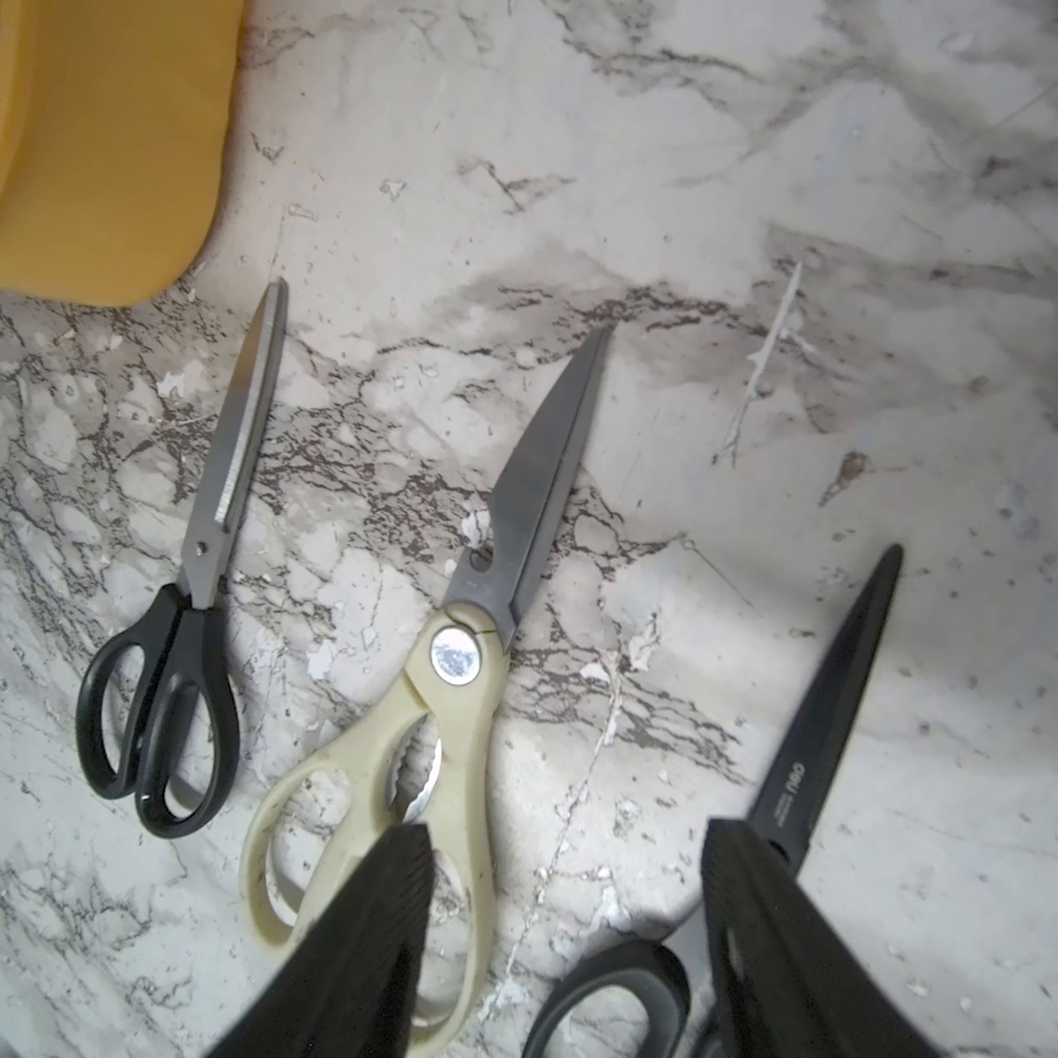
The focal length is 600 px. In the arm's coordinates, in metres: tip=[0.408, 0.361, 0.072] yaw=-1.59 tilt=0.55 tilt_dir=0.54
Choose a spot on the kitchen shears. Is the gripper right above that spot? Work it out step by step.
Kitchen shears: pixel (459, 661)
Where the gripper would land: (618, 740)
Gap right in the image ≈ -0.039 m
Gap up in the image ≈ 0.018 m
Image right, in the arm's axes = (cos(yaw), sin(yaw)) = (cos(-1.59), sin(-1.59)) = (-0.019, -1.000)
Image up, in the arm's axes = (-sin(yaw), cos(yaw)) = (1.000, -0.019)
Move = gap right * image right + gap up * image up = -0.039 * (-0.019, -1.000) + 0.018 * (1.000, -0.019) = (0.019, 0.039) m
Target = tip + move = (0.408, 0.361) + (0.019, 0.039) = (0.427, 0.400) m
Length of the move = sqrt(0.019^2 + 0.039^2) = 0.043 m
Lined up (within 0.02 m)? 0.043 >= 0.02, so no
